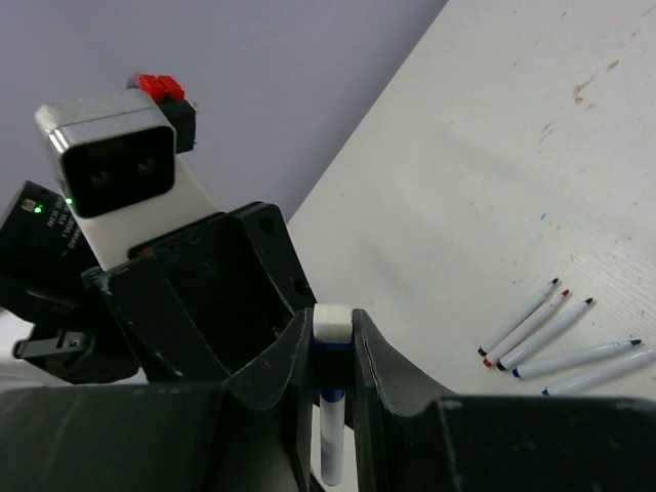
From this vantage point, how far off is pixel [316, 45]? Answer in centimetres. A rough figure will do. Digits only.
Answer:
58
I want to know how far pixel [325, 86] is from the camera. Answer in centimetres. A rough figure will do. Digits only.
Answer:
62
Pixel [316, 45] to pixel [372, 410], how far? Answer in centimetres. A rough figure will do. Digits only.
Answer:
61
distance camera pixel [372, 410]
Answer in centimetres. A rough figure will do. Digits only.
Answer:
7
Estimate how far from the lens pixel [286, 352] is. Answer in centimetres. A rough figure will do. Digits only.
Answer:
10
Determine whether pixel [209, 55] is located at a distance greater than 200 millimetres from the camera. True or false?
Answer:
true
